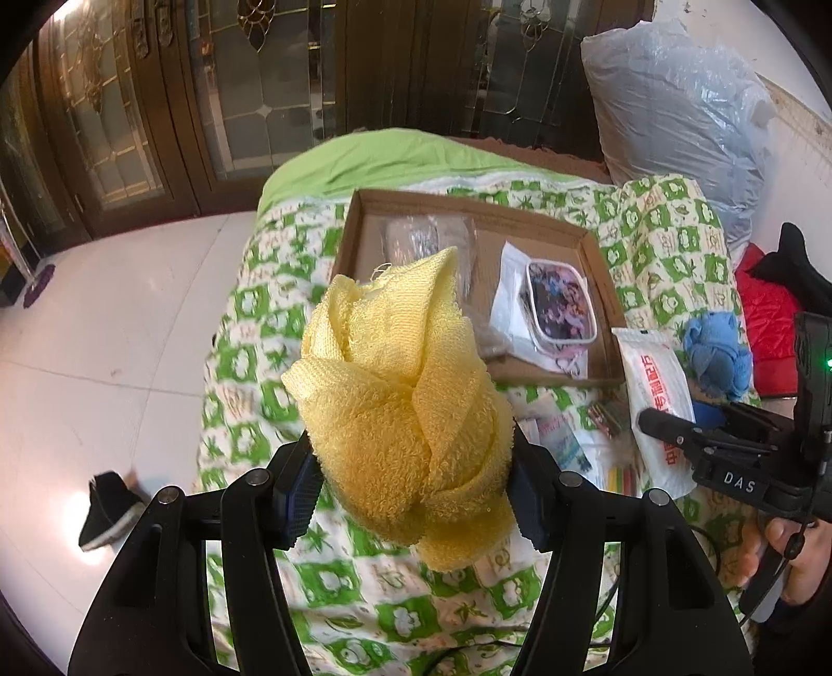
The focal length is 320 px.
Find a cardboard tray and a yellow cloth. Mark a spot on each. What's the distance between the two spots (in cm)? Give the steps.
Cardboard tray: pixel (538, 235), depth ≈ 36.6 cm
Yellow cloth: pixel (405, 416), depth ≈ 8.7 cm
Difference across the image ≈ 22.1 cm
Depth difference = 36.6 - 8.7 = 27.9 cm
Straight-line distance = sqrt(difference across the image^2 + depth difference^2) = sqrt(22.1^2 + 27.9^2) = 35.6 cm
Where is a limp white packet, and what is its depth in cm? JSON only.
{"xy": [657, 381], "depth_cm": 17.2}
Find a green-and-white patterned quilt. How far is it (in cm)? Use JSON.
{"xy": [368, 609], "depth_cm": 16.6}
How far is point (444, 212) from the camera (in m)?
0.340
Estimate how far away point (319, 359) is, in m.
0.095
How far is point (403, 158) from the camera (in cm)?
38.3
